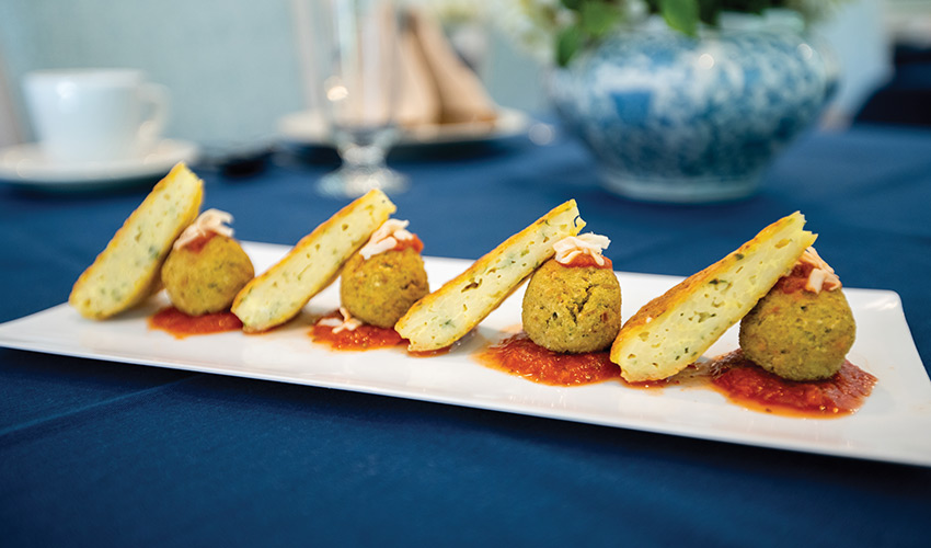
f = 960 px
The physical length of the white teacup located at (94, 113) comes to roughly 98 mm.
